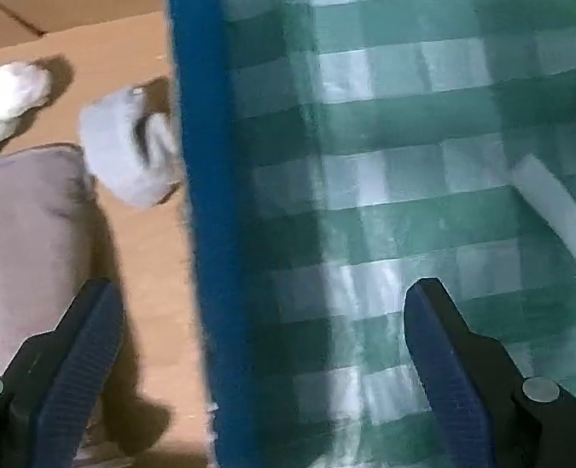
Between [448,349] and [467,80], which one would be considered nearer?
[448,349]

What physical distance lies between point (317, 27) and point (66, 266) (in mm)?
191

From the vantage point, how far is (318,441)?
0.912 ft

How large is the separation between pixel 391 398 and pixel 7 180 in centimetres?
25.0

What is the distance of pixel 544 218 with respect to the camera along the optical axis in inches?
10.43

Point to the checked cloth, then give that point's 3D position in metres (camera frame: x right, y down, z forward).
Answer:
[348,103], at (0.033, -0.070, 0.276)

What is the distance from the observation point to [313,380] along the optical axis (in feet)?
0.913

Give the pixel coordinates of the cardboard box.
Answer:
(208, 172)

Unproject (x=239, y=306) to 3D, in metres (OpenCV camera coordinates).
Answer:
(-0.024, 0.036, 0.256)

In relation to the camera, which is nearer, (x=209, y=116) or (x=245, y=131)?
(x=209, y=116)

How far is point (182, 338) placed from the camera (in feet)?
0.935

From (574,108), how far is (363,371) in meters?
0.188

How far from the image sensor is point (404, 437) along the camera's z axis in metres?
0.271

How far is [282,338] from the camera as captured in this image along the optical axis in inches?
11.02

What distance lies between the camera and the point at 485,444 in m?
0.074

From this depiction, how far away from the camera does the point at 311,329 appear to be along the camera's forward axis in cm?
27.8

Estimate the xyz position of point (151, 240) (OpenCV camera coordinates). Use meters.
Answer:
(-0.076, 0.005, 0.287)

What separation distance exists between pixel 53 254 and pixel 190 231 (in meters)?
0.124

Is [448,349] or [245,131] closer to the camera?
[448,349]
